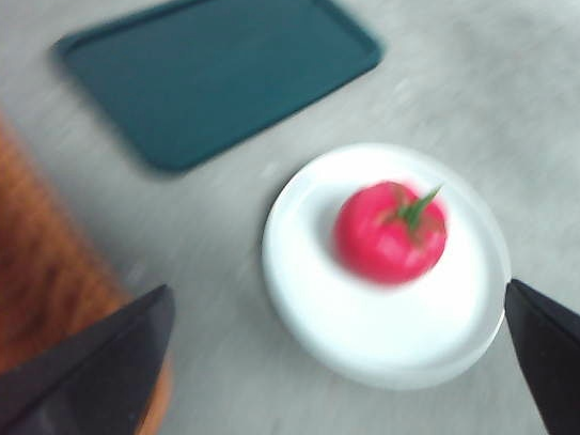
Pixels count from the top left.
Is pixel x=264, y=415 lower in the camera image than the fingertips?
Yep.
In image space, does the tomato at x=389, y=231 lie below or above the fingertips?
The tomato at x=389, y=231 appears above the fingertips in the image.
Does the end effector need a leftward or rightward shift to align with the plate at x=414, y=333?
Right!
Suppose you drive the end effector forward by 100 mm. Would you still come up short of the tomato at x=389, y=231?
Yep.
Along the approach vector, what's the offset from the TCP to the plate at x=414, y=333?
18 cm from the fingertips.
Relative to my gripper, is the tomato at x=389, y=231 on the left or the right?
Right, judging by the image.
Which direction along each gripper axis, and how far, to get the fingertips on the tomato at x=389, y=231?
It's 3 cm to the right, 8 cm down and 19 cm forward.
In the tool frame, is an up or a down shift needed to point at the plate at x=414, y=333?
In the gripper's own frame, the vertical direction toward the plate at x=414, y=333 is down.
